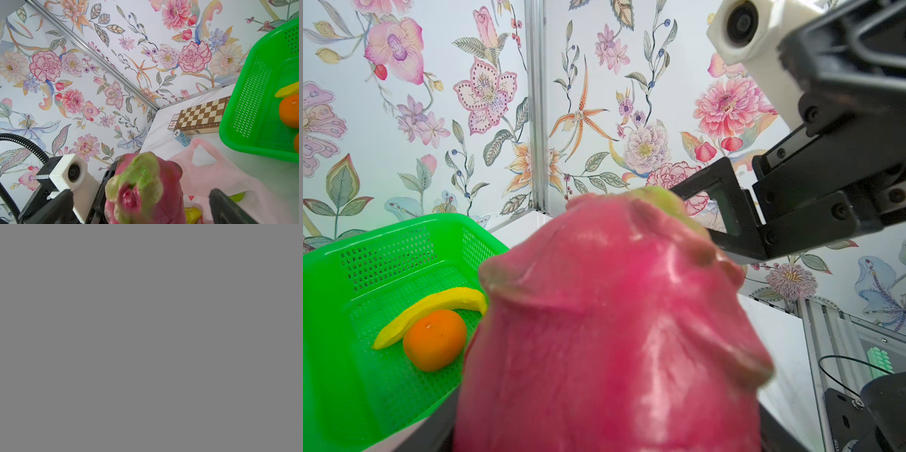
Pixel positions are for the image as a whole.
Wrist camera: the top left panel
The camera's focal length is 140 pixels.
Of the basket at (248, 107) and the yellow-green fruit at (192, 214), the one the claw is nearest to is the yellow-green fruit.
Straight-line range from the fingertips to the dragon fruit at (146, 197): 1 in.
